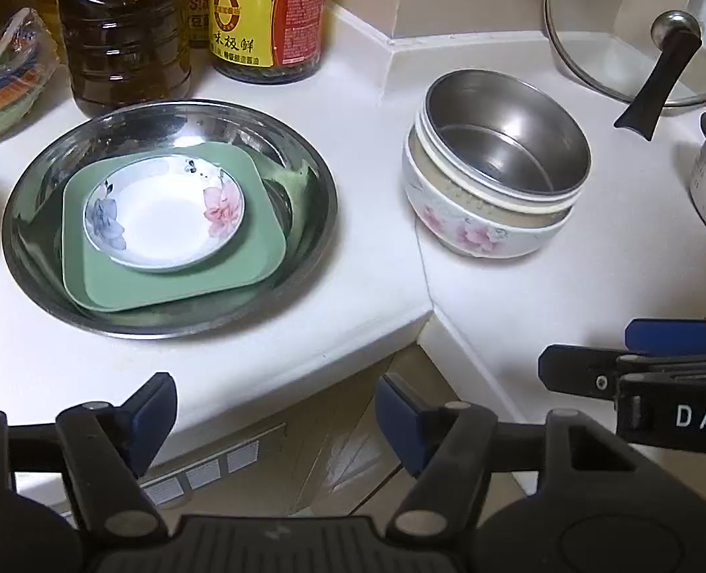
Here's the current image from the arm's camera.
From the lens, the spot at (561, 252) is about 36.6cm away.
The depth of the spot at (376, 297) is 30.6cm.
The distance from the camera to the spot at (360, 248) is 32.8cm.
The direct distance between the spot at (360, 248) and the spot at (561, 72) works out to 46.2cm.
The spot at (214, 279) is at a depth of 28.6cm.
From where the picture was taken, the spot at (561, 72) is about 58.4cm away.
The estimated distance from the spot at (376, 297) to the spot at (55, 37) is 42.2cm.
